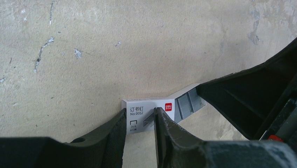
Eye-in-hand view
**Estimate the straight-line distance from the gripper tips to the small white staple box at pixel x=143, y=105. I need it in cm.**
My estimate: 0.8 cm.

